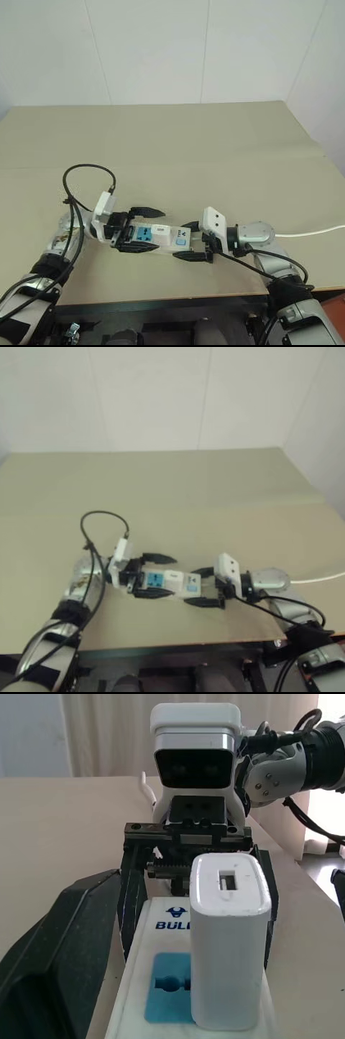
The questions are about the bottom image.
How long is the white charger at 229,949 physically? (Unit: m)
0.061
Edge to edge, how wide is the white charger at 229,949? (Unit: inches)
0.9
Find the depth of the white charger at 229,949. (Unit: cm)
9.3
